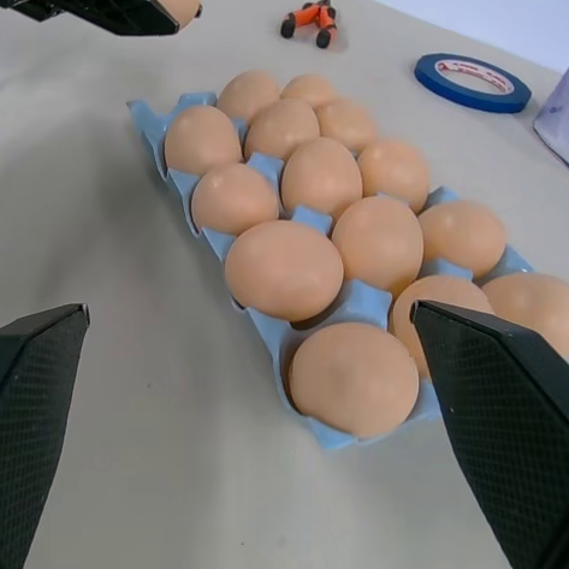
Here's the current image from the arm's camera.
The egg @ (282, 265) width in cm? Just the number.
4.5
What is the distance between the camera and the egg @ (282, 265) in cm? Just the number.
17.8
